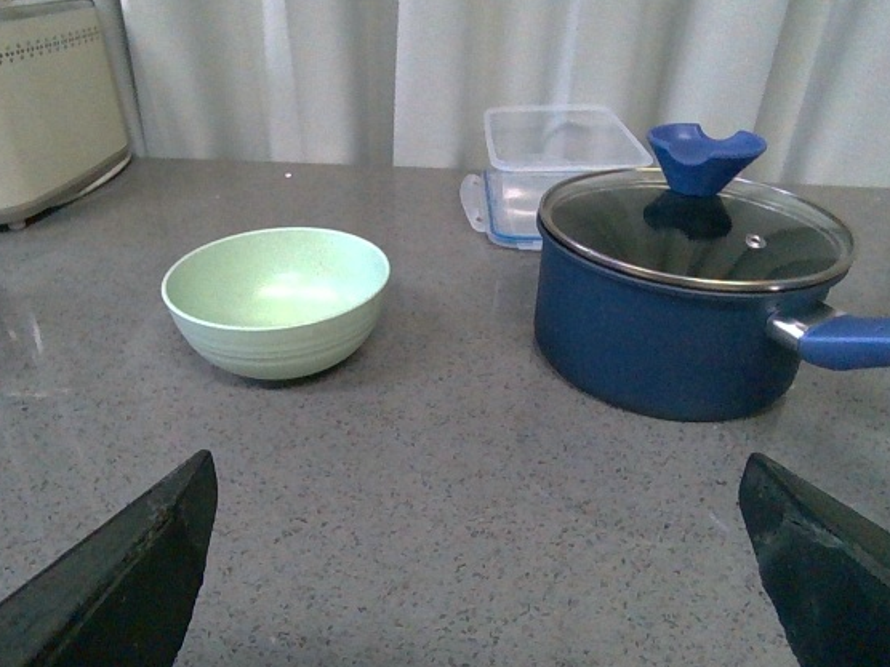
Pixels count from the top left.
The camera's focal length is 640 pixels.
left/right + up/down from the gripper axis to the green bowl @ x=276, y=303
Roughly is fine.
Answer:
Shift 4 inches left and 5 inches down.
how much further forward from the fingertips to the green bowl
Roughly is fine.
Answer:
Around 12 inches forward.
